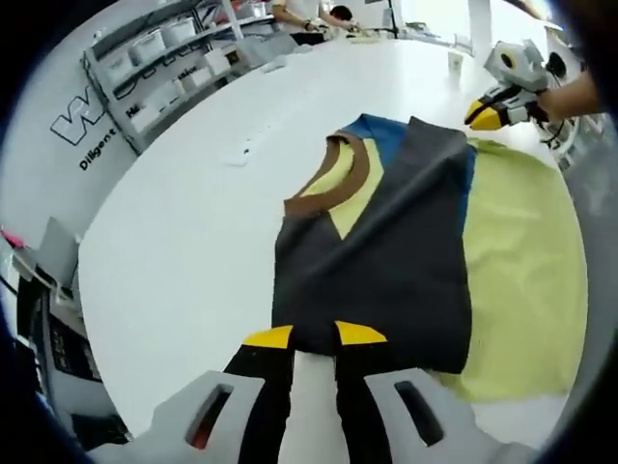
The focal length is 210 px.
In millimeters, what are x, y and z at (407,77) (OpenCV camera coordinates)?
(254, -415, 393)

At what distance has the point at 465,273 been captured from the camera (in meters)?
0.133

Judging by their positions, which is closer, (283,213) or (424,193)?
(424,193)

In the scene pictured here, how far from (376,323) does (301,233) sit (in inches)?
4.00

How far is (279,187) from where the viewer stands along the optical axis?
0.236m

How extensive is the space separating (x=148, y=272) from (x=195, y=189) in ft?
0.475

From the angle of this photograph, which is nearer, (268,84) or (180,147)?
(180,147)

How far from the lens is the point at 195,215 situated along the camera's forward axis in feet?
0.806

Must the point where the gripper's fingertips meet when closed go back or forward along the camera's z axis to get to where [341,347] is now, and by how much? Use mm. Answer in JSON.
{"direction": "back", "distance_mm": 44}

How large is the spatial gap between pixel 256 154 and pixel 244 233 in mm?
143

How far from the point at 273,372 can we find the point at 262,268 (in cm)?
12.8

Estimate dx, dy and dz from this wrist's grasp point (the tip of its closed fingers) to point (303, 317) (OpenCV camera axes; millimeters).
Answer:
(-4, 13, 20)

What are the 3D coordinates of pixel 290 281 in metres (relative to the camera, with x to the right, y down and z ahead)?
(-0.019, 0.041, 0.167)

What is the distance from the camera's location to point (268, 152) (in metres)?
0.282

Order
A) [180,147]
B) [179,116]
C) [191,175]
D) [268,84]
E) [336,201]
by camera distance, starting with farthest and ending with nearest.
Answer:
[179,116] → [268,84] → [180,147] → [191,175] → [336,201]

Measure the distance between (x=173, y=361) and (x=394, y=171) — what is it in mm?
316

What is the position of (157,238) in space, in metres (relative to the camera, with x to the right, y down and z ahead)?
(-0.231, 0.009, 0.243)

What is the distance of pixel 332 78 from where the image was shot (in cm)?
43.8

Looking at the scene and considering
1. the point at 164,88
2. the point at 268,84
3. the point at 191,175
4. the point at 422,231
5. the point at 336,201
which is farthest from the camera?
the point at 164,88

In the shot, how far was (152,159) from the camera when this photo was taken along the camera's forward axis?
43.8 centimetres

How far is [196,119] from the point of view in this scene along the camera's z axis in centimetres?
50.6

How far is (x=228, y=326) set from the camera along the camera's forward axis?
159mm

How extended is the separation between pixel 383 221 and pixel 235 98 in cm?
62.5

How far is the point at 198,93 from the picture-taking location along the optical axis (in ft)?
5.652

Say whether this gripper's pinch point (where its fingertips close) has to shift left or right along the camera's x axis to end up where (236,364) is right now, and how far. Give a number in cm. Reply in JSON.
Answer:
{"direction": "left", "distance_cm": 2.7}

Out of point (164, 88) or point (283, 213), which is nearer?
point (283, 213)

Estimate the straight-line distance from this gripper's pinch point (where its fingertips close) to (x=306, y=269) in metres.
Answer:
0.049
